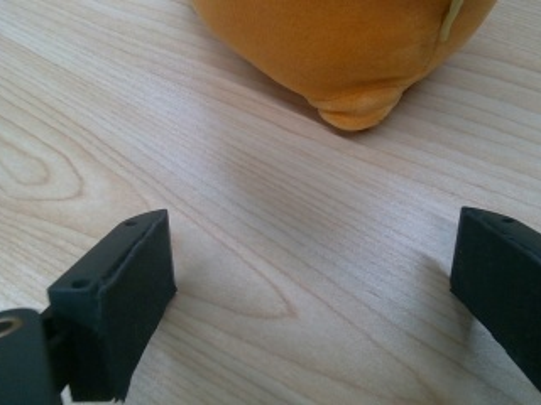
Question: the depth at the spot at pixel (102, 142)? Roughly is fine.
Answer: 13 centimeters.

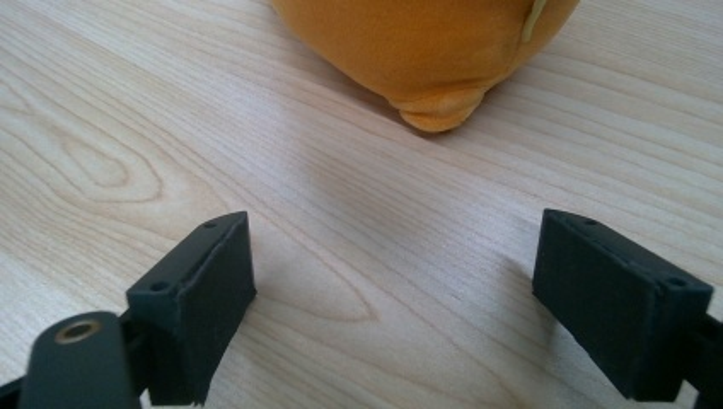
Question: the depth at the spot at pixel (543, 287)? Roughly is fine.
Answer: 9 centimeters.

